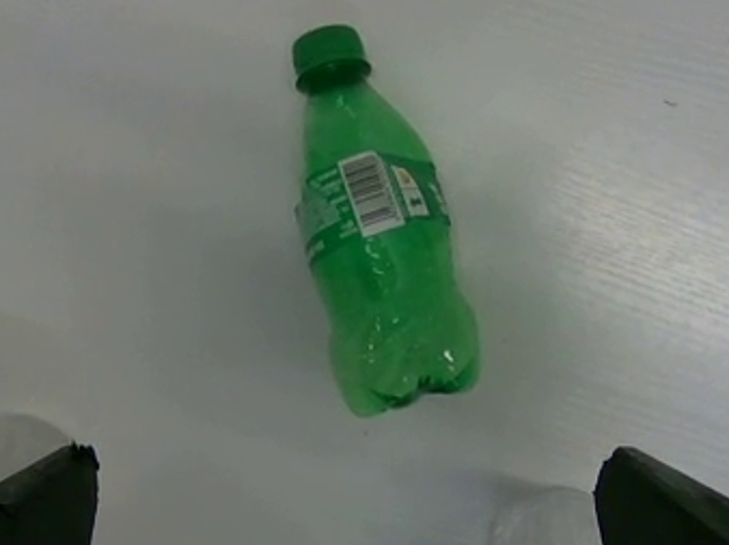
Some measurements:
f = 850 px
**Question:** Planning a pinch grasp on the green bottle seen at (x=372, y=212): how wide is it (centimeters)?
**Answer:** 5.8 centimeters

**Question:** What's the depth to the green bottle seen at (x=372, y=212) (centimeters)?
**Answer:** 32.0 centimeters

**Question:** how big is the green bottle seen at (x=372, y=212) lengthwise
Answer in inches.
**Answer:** 6.2 inches

